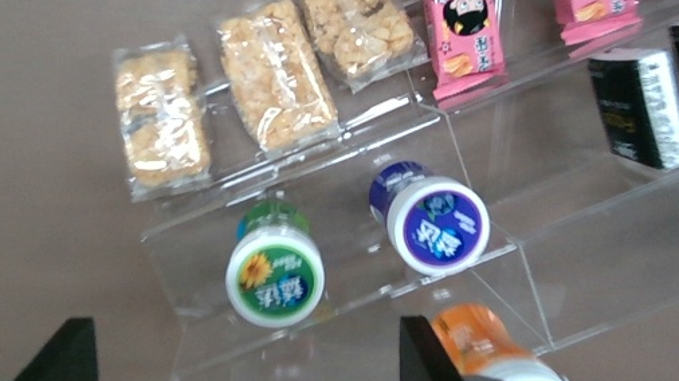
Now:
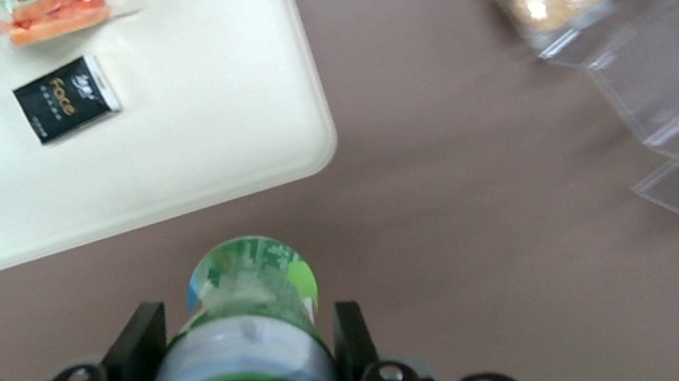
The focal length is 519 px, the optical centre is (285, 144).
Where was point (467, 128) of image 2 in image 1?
[83, 247]
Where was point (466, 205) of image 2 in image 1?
[63, 321]
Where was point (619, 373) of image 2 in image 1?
out of view
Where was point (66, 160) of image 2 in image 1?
out of view
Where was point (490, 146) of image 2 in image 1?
[100, 272]
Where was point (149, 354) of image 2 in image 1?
on the gripper
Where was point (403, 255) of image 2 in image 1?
out of view
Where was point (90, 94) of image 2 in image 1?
out of view
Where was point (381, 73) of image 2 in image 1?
[13, 167]
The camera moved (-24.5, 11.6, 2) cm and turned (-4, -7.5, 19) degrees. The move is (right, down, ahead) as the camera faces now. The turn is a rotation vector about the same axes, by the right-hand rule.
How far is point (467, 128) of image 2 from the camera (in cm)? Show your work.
Match in image 1: (83, 247)
Lens distortion: small
With the camera's turn undone = (83, 247) rotated by (4, 7.5, -19) degrees = (195, 253)
Disparity in x = 195 − 467 = -272 px
Pixels from centre = 195 − 285 = -90 px
Depth = (focal length × move right − pixels from centre × move ahead) / disparity = (519 × (-24.5) − (-90) × 2) / (-272) = (-12715.5 − (-180)) / (-272) = -12535.5 / (-272) = 46.1 cm
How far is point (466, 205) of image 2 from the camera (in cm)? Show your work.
Match in image 1: (63, 321)
Lens distortion: small
With the camera's turn undone = (63, 321) rotated by (4, 7.5, -19) degrees = (201, 324)
Disparity in x = 201 − 466 = -265 px
Pixels from centre = 201 − 285 = -84 px
Depth = (focal length × move right − pixels from centre × move ahead) / disparity = (519 × (-24.5) − (-84) × 2) / (-265) = (-12715.5 − (-168)) / (-265) = -12547.5 / (-265) = 47.3 cm
